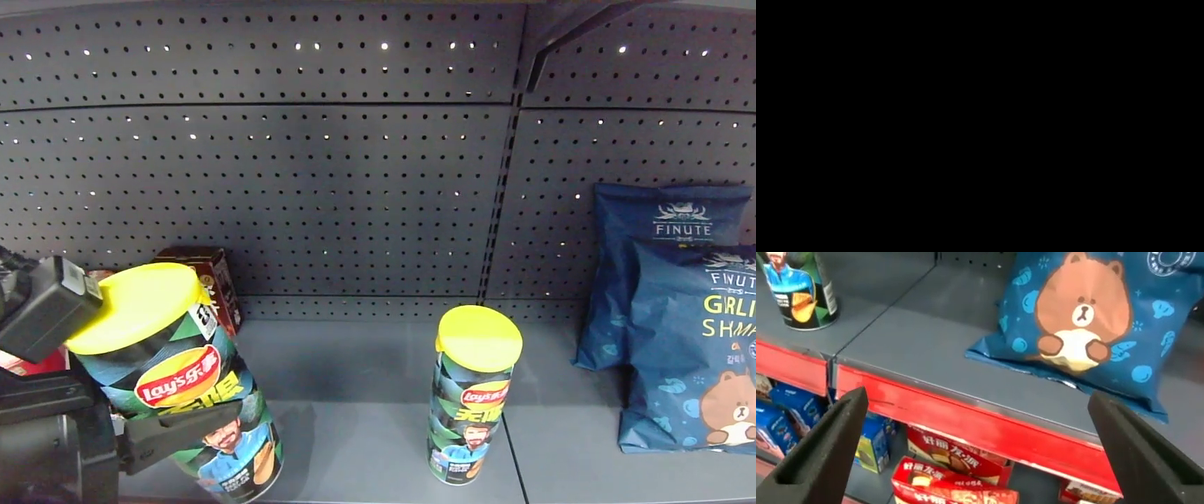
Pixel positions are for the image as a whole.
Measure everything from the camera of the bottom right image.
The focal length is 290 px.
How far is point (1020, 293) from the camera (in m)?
0.27
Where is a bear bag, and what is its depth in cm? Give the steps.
Pixel: (1094, 318)
Edges: (1012, 273), (1180, 330)
Size in pixels = √((1180 − 1012)² + (330 − 273)²) = 177 px
True size ≈ 15.5 cm
Depth = focal length × true size / size in pixels = 290 × 15.5 / 177 = 25.4 cm
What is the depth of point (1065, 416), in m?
0.27
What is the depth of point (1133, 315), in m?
0.24
